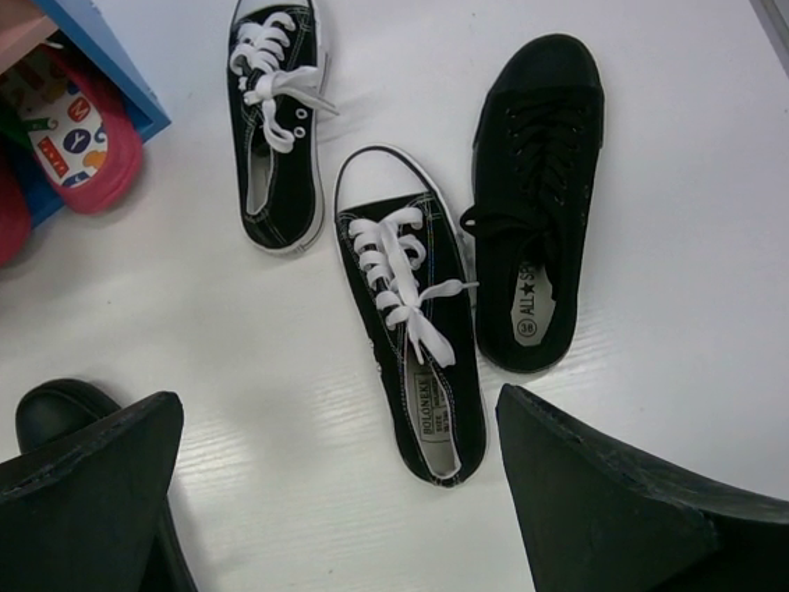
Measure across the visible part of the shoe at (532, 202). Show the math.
Physical size ≈ 7.9 cm
Opposite edges: (474, 194), (587, 210)
Apparent size = √((587 − 474)² + (210 − 194)²) = 114 px
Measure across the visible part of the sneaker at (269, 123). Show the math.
Physical size ≈ 6.5 cm
Opposite edges: (233, 127), (315, 118)
Apparent size = √((315 − 233)² + (127 − 118)²) = 82 px
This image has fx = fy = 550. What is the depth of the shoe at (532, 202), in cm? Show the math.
Depth = focal length × physical size / apparent size = 550 × 7.9 / 114 = 38.1 cm
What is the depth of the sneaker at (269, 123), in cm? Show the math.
Depth = focal length × physical size / apparent size = 550 × 6.5 / 82 = 43.6 cm
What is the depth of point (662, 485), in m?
0.080
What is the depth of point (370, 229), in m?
0.374
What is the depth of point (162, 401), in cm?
13.5
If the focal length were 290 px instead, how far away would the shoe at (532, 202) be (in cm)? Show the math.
Depth = focal length × physical size / apparent size = 290 × 7.9 / 114 = 20.1 cm
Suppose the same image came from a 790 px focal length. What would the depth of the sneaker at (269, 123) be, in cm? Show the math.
Depth = focal length × physical size / apparent size = 790 × 6.5 / 82 = 62.6 cm
